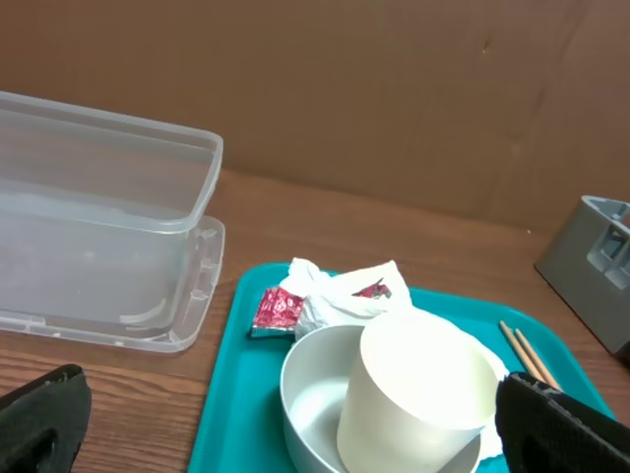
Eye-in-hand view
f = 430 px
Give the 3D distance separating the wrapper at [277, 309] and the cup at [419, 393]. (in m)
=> 0.147
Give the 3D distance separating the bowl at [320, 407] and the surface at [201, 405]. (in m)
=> 0.079
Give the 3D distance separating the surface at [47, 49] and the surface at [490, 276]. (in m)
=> 0.614
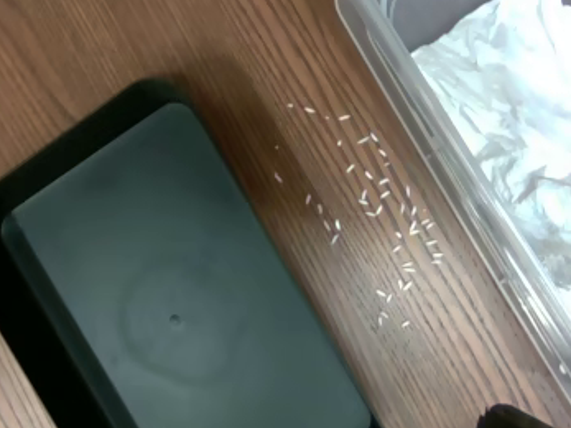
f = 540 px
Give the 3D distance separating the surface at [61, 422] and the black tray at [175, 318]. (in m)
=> 0.102
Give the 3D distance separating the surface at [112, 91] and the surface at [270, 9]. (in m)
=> 0.115
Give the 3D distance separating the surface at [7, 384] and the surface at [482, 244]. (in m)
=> 0.345
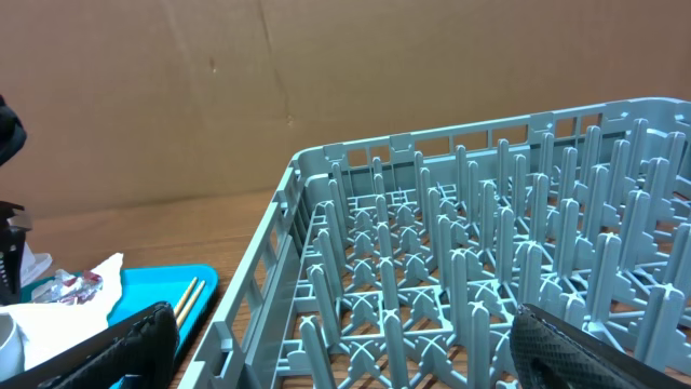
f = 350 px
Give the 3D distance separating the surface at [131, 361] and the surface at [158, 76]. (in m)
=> 0.618
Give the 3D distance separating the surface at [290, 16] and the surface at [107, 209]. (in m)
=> 0.544
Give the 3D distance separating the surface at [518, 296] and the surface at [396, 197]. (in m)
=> 0.234
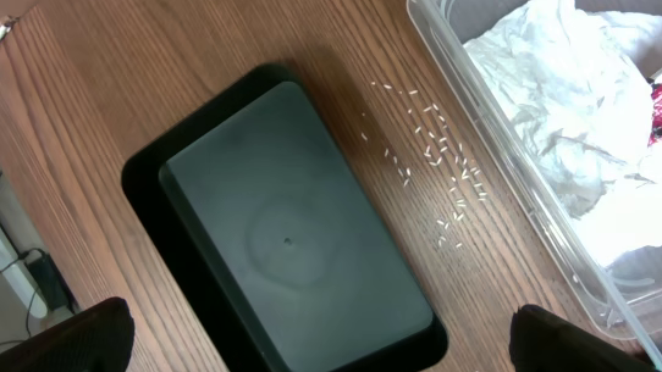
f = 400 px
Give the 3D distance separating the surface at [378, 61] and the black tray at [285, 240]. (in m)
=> 0.178
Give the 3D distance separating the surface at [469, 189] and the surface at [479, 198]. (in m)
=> 0.010
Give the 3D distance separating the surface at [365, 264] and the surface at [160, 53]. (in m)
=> 0.275
